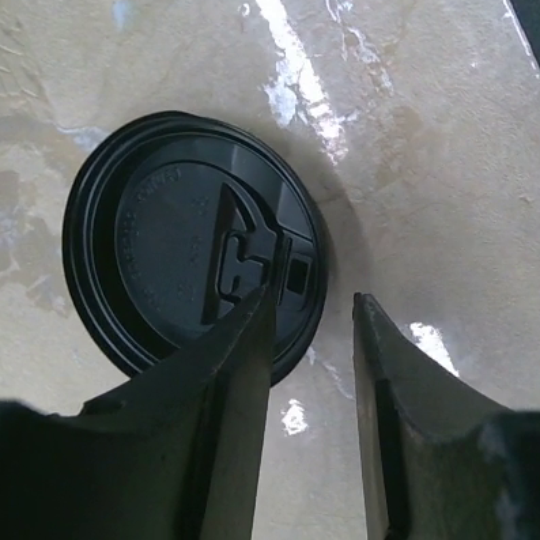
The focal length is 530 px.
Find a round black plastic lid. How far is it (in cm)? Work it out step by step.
Position in the image: (188, 214)
Endpoints: (62, 238), (326, 253)
Size in the image = √((326 - 62)² + (253 - 238)²) = 264 px
True size ≈ 8.8 cm
Depth = focal length × true size / size in the image = 530 × 8.8 / 264 = 17.7 cm
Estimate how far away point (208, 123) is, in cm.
16.3
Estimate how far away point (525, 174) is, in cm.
15.9
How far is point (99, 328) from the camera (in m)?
0.178
